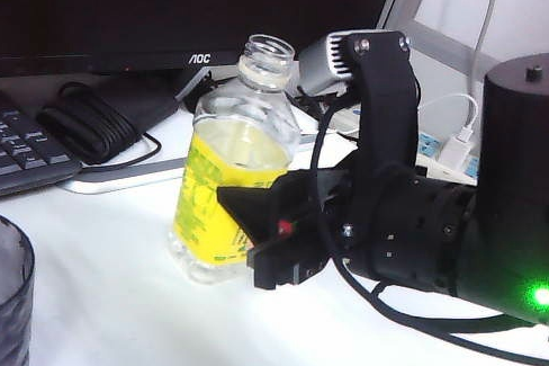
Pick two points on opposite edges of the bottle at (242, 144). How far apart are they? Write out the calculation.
Real size ≈ 17.2 cm
Edge pixels: (215, 281), (265, 35)
Size in the image = √((265 - 215)² + (281 - 35)²) = 251 px
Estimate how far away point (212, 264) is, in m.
0.36
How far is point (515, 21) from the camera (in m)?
0.70
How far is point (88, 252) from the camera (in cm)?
36.0
